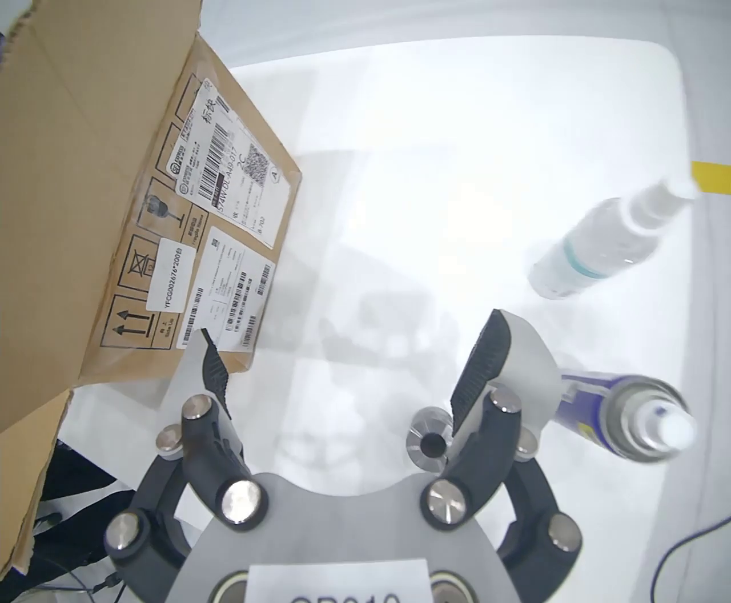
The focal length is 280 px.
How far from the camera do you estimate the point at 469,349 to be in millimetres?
240

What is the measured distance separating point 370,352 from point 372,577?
0.711 feet

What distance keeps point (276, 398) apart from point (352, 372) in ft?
0.281

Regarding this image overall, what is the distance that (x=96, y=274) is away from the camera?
148 millimetres

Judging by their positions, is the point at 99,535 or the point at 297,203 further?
the point at 99,535

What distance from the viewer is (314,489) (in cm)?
26.0

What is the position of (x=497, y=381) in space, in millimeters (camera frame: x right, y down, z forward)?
(41, 24, 81)

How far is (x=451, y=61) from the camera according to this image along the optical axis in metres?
0.288

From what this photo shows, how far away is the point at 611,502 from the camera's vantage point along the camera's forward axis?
0.635 feet

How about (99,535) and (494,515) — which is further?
(99,535)

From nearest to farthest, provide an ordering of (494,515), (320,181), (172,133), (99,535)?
(172,133) → (494,515) → (320,181) → (99,535)

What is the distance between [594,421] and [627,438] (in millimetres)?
17

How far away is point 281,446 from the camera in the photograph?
0.276 m

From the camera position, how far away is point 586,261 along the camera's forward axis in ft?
0.510

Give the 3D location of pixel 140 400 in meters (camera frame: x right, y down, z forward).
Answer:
(-0.268, 0.125, 0.335)

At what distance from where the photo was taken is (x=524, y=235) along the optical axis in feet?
0.790
